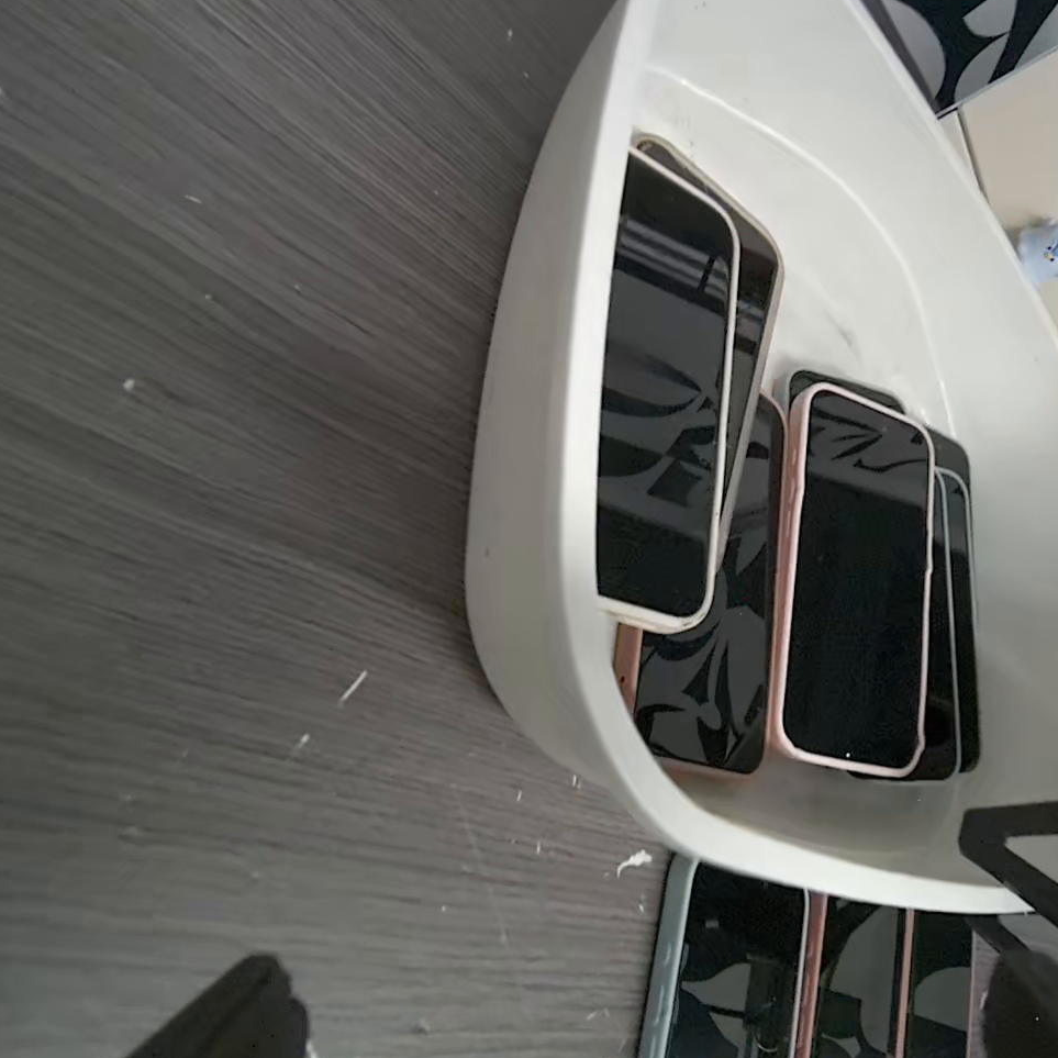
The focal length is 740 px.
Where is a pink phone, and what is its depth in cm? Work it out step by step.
Location: (855, 518)
Opposite edges: (844, 768), (864, 398)
Size in the image = sqrt((864 - 844)^2 + (768 - 398)^2) = 371 px
Real size ≈ 15.7 cm
Depth = focal length * real size / size in the image = 740 * 15.7 / 371 = 31.3 cm
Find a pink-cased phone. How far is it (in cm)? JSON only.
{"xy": [803, 403], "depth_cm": 31.6}
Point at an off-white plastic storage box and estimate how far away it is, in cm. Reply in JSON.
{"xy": [737, 60], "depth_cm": 27.5}
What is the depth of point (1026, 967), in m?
0.093
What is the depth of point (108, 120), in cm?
16.3
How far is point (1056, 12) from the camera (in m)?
0.503
